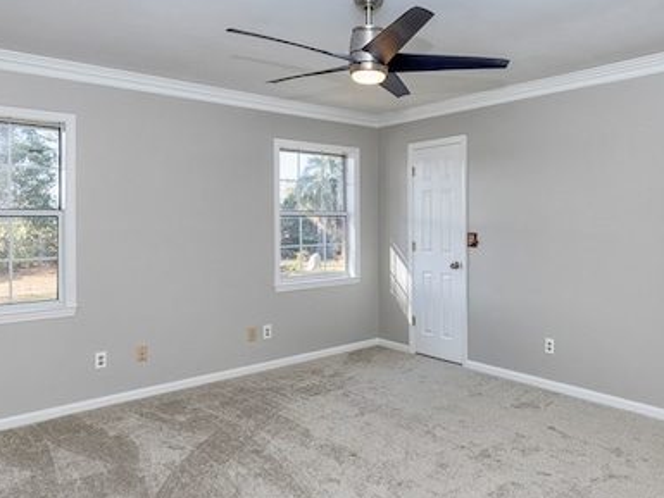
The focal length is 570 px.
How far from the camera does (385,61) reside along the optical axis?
2564 millimetres

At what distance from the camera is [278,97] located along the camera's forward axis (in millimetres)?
5057

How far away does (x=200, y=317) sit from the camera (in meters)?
4.80

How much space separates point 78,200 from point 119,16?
147cm

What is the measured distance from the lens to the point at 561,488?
8.75 feet

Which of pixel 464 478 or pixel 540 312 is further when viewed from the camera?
pixel 540 312

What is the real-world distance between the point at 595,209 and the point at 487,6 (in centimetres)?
183

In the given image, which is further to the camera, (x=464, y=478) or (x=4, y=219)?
(x=4, y=219)

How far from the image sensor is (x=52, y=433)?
3783 millimetres

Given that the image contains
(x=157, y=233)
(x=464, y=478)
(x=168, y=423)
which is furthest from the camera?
(x=157, y=233)

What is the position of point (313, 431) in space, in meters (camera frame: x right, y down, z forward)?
(-0.11, 1.15, 3.60)

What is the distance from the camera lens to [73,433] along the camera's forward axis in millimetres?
3767

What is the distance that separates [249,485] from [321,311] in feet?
8.86

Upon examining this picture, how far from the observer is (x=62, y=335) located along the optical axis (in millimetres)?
4180

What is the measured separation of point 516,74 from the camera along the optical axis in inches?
161

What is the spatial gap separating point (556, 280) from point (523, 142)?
3.70 feet

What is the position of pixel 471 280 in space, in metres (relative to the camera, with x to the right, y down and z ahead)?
(1.23, 0.27, 4.92)

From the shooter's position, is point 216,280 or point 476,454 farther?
point 216,280

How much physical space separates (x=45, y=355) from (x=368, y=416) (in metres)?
2.21

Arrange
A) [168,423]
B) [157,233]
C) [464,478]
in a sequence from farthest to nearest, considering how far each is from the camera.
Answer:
[157,233], [168,423], [464,478]

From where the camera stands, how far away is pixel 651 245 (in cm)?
361

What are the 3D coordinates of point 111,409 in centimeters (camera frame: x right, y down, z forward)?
(-154, 114, 424)

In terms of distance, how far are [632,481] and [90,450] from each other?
9.80 ft
